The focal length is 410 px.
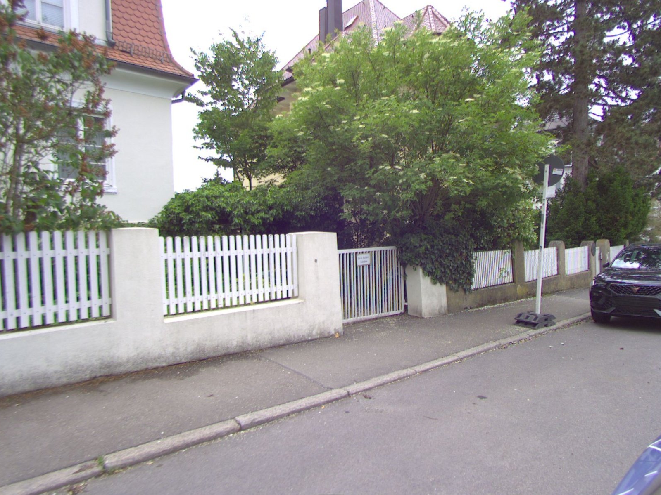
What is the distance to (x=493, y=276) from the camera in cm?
1011

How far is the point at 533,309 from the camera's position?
9.23 meters

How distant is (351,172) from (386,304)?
2.92 metres

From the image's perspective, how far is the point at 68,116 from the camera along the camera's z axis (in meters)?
4.45

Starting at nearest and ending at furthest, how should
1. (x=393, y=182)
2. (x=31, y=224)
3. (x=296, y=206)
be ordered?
(x=31, y=224)
(x=393, y=182)
(x=296, y=206)

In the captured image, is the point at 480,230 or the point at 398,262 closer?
the point at 398,262

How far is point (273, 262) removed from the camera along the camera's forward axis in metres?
6.08

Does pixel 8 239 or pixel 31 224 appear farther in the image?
pixel 31 224

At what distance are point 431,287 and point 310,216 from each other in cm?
314

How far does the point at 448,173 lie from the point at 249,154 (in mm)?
8360

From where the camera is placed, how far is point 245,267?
5693mm

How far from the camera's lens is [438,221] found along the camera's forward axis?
9.23 m

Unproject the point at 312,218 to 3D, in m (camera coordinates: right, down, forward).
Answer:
(-0.42, -0.67, 9.60)

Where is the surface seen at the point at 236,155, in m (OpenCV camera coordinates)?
(-2.85, -2.69, 12.41)

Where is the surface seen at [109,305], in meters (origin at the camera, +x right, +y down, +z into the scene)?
(-2.50, 0.62, 4.65)

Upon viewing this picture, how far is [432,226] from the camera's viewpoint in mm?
8216

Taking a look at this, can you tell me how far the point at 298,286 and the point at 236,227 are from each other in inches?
137

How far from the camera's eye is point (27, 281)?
4172mm

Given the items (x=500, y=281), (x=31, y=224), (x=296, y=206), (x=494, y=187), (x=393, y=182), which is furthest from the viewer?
(x=500, y=281)

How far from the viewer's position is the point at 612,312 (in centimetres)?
795

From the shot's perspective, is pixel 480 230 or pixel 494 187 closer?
pixel 494 187

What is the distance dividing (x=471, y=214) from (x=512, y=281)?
2417 millimetres

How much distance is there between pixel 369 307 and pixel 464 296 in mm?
2316
